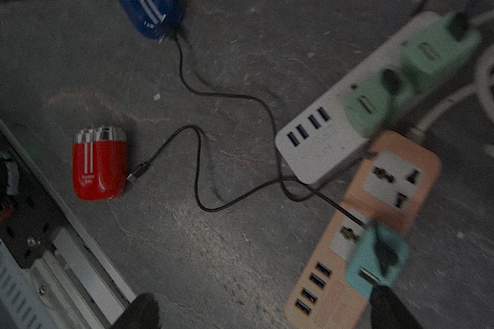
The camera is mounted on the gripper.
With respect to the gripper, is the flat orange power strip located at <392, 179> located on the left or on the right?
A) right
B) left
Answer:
A
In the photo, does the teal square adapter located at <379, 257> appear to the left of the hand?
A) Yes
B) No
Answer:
B
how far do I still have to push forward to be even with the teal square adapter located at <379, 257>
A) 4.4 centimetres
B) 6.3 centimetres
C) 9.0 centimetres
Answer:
C
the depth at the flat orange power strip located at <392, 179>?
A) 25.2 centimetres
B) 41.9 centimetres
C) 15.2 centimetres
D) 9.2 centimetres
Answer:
A
